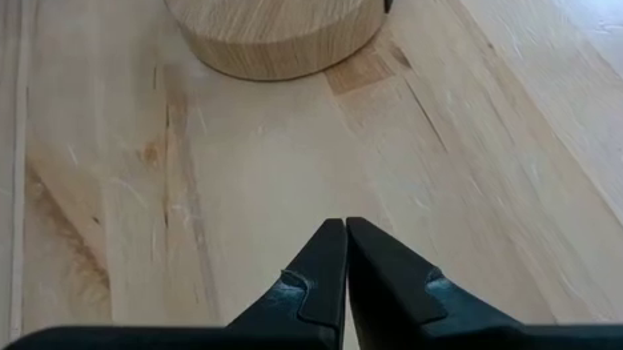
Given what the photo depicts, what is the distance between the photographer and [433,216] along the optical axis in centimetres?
20.4

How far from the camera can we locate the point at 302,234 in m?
0.211

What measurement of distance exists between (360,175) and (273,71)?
0.255 ft

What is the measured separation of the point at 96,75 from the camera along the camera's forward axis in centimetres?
28.0

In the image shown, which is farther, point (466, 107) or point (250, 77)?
point (250, 77)

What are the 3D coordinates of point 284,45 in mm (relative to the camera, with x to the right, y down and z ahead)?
(-14, -68, 226)

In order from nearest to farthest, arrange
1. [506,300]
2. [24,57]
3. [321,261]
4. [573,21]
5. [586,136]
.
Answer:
[321,261] → [506,300] → [586,136] → [573,21] → [24,57]

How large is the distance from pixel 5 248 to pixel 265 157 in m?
0.148

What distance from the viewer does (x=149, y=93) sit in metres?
0.266

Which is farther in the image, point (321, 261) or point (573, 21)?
point (573, 21)

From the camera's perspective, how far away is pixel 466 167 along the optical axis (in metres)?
0.211

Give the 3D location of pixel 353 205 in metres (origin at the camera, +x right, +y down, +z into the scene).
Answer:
(0.021, 0.015, 0.213)

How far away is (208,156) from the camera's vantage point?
23.9cm

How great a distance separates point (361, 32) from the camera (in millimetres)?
241

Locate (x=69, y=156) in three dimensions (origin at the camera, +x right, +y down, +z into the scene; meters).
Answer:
(-0.142, -0.011, 0.255)

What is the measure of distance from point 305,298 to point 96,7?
0.321 meters

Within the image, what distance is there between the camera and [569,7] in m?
0.242

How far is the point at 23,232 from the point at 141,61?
0.399 ft

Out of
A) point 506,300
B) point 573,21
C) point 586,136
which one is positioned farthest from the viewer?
point 573,21

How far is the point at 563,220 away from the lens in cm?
19.3

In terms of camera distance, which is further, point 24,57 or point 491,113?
point 24,57

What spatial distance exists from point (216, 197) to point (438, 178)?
0.371 feet

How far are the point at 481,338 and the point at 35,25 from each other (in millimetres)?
367
